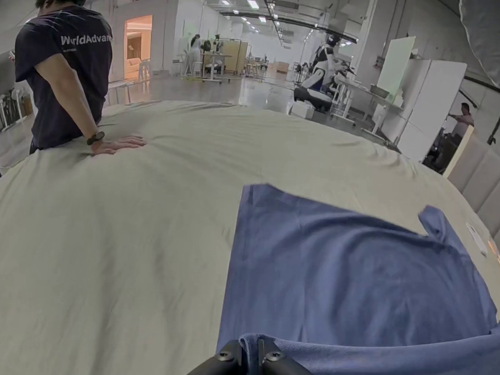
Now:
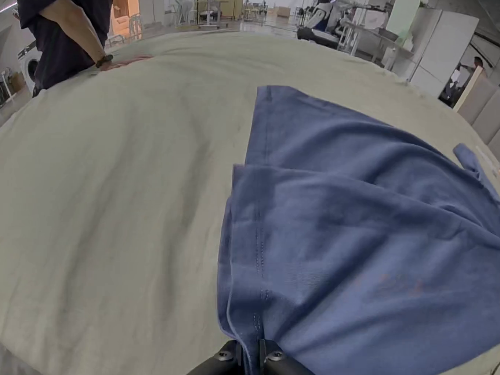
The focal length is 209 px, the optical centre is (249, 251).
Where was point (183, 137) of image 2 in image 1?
[157, 330]
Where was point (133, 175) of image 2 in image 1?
[117, 372]
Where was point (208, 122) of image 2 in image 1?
[181, 308]
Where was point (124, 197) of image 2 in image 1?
out of view
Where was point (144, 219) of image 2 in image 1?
out of view
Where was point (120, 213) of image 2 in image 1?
out of view
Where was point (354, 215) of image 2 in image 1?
out of view
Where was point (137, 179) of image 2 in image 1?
out of view
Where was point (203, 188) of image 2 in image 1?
out of view
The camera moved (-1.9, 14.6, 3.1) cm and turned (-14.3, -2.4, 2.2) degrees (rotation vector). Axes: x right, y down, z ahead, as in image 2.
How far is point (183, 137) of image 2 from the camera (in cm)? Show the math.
Same point in image 1: (157, 330)
Lens distortion: too large to triangulate
Estimated depth ≈ 18.0 cm
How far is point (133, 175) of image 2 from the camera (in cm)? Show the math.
Same point in image 1: (117, 372)
Lens distortion: too large to triangulate
Estimated depth ≈ 15.6 cm
